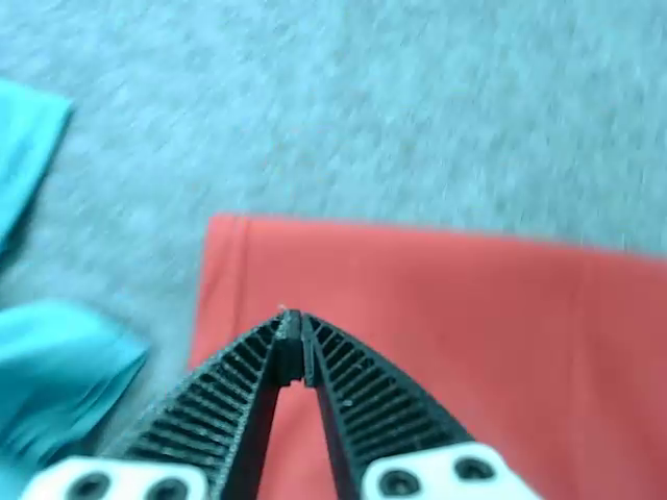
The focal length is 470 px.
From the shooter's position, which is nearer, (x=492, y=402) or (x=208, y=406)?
(x=208, y=406)

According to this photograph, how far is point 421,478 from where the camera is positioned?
72 millimetres

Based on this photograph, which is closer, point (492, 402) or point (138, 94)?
point (492, 402)

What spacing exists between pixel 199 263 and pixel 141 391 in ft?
0.191

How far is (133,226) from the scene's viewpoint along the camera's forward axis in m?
0.215

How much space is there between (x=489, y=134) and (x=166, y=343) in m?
0.177

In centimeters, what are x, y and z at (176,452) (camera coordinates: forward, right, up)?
(8.0, -2.5, -3.5)

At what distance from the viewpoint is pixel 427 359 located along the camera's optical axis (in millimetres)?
206

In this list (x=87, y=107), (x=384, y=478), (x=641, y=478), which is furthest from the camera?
(x=87, y=107)

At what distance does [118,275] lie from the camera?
0.688 feet

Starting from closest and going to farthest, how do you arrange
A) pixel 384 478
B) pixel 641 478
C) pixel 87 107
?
1. pixel 384 478
2. pixel 641 478
3. pixel 87 107

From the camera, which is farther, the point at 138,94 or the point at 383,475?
the point at 138,94

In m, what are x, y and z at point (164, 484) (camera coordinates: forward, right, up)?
(0.071, -0.024, -0.036)

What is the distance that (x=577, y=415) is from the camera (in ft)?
0.667

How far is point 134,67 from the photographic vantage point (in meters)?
0.232

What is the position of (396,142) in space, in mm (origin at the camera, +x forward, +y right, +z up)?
(228, 35, 50)

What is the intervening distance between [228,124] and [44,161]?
0.084 m

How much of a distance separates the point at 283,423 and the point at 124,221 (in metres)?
0.113

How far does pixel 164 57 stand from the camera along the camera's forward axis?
0.766 ft

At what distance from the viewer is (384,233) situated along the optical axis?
0.714ft

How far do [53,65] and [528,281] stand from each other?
0.246 meters

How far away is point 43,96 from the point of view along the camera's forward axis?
0.733ft

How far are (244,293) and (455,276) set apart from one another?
0.095m
